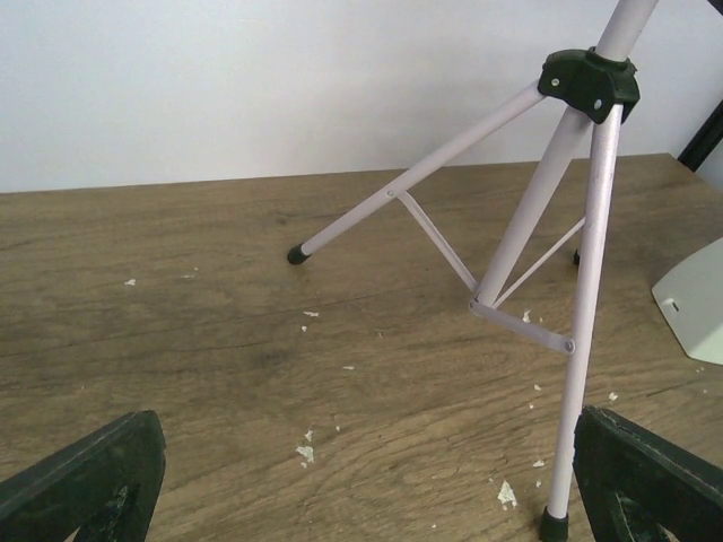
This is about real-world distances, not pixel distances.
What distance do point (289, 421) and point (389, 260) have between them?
0.22m

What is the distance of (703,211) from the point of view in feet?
2.25

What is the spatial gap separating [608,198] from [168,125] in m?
0.46

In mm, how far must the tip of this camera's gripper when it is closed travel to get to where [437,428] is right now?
310

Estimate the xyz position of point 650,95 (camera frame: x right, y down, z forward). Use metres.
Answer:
(0.451, -0.285, 0.694)

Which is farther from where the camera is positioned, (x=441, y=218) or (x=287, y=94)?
(x=441, y=218)

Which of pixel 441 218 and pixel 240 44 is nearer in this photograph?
pixel 240 44

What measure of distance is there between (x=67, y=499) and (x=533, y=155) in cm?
75.8

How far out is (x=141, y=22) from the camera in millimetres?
428

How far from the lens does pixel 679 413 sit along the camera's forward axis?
42.6 cm

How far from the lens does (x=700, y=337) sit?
46.6cm

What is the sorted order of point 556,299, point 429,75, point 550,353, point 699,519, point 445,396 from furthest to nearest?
1. point 429,75
2. point 556,299
3. point 550,353
4. point 445,396
5. point 699,519

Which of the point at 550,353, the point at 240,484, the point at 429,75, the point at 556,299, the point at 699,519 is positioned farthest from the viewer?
the point at 429,75

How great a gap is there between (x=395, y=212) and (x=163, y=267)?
0.29 meters

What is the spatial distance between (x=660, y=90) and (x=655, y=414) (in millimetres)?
541

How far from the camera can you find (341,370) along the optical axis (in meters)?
0.41

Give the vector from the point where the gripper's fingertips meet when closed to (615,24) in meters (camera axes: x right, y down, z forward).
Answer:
(0.141, -0.178, 0.154)

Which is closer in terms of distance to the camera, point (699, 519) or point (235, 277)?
point (699, 519)

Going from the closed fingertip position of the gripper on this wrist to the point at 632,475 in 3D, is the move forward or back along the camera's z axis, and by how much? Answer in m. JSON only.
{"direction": "back", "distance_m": 0.020}

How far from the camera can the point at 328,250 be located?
0.51 m

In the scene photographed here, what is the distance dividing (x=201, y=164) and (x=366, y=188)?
21.5 cm

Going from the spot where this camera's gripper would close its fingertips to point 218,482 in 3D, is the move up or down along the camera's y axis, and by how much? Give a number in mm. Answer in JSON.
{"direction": "down", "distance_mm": 121}

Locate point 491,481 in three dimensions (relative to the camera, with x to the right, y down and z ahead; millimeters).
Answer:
(102, 168, 357)

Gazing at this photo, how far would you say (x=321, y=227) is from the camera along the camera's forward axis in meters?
0.54

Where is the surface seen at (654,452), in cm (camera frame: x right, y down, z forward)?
(4.6, 2.8, 7.0)

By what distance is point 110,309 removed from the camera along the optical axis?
0.42 meters

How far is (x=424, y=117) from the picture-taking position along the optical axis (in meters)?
0.60
